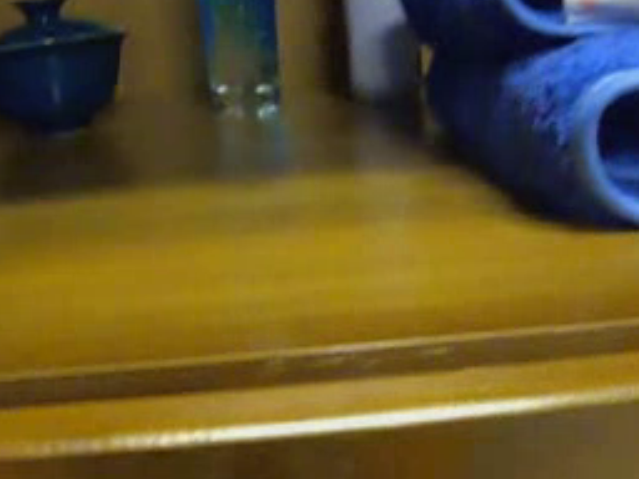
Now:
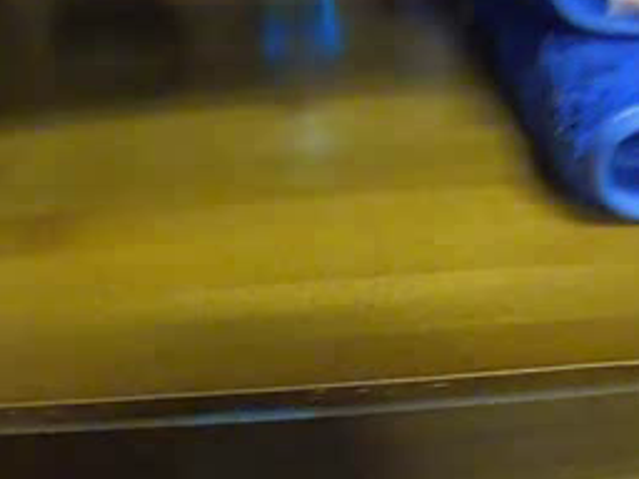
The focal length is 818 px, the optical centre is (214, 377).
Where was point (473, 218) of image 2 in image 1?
[453, 237]
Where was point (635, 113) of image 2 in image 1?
[611, 81]
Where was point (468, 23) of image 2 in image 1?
[429, 138]
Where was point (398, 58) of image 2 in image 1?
[359, 157]
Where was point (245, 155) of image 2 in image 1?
[192, 210]
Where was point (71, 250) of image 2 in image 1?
out of view
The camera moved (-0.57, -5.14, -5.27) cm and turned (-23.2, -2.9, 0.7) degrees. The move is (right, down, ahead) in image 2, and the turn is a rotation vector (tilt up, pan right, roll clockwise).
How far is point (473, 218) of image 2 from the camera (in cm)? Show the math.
Match in image 1: (453, 237)
Lens distortion: too large to triangulate
Depth by eye ≈ 18.5 cm
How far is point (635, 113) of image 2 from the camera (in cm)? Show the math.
Match in image 1: (611, 81)
Lens distortion: too large to triangulate
Depth by eye ≈ 14.8 cm
